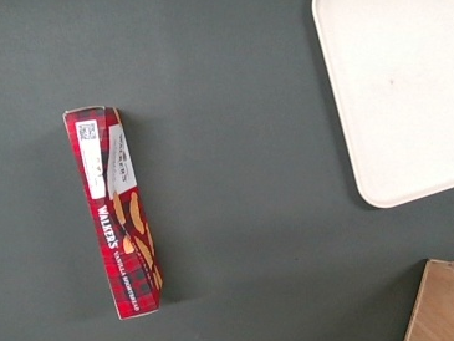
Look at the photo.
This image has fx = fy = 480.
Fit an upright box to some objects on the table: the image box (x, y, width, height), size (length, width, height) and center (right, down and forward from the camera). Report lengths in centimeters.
1. red cookie box: [63, 107, 100, 212]; [21.0, 4.8, 10.9]; [-11.2, 3.9, 50.6] cm

